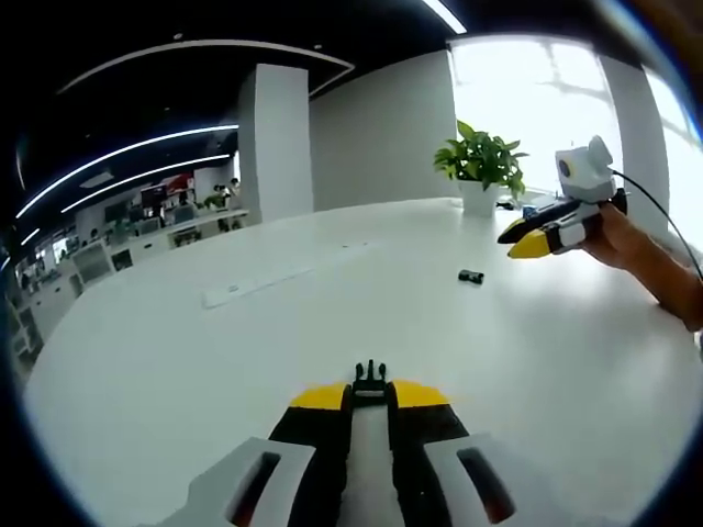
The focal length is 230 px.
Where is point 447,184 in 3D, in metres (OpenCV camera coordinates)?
(0.842, -0.905, 2.065)

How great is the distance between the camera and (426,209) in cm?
90.9

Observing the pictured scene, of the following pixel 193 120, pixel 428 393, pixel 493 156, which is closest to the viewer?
pixel 428 393

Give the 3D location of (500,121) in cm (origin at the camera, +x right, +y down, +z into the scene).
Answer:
(134.1, -150.9, 158.5)

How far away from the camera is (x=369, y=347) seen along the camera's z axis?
0.541ft

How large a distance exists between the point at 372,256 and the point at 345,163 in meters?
2.87

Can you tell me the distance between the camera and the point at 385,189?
256.4 cm

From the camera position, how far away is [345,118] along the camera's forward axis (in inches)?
99.53

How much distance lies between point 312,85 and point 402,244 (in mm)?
3444

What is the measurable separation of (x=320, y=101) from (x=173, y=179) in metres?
4.05

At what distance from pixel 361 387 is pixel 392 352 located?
1.79 inches

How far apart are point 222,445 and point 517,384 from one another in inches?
7.03

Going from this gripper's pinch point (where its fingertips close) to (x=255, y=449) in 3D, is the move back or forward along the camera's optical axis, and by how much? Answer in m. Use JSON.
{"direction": "back", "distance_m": 0.071}

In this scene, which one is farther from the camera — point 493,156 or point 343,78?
point 343,78

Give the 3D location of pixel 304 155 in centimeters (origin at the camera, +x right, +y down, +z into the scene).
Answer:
(-64.2, -136.1, 230.6)

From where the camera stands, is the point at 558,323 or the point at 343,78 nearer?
the point at 558,323

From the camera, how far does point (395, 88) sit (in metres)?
1.93

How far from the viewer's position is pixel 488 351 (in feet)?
0.48

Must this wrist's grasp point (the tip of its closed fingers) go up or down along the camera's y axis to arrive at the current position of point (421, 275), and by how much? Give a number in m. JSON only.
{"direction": "up", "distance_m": 0.053}

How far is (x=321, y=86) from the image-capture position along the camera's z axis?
7.836ft

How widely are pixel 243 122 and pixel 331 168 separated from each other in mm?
1411

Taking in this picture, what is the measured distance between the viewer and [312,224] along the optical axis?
2.201 ft

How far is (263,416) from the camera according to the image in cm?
10.7

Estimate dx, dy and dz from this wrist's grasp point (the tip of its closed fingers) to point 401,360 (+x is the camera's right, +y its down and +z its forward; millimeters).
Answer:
(29, 6, 25)

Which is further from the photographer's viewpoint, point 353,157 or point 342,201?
point 342,201

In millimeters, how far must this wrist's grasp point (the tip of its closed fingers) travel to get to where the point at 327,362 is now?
35

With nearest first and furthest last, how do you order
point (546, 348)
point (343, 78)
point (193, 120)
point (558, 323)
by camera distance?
point (546, 348)
point (558, 323)
point (343, 78)
point (193, 120)
